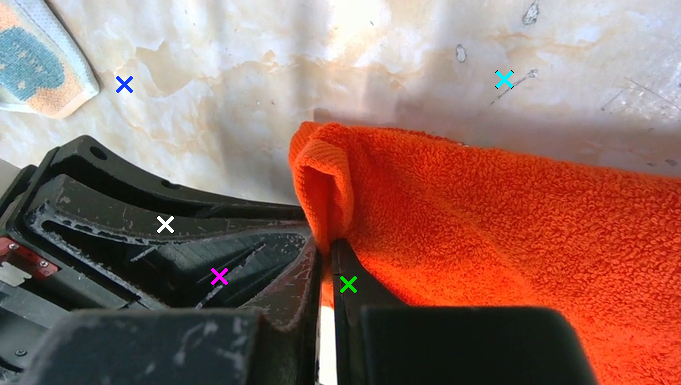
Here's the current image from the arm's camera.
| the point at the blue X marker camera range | 223 millimeters |
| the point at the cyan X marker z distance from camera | 123 millimeters |
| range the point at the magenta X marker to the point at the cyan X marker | 142 millimeters |
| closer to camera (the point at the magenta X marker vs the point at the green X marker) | the point at the green X marker |
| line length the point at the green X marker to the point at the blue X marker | 216 millimeters |
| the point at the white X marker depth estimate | 139 millimeters |
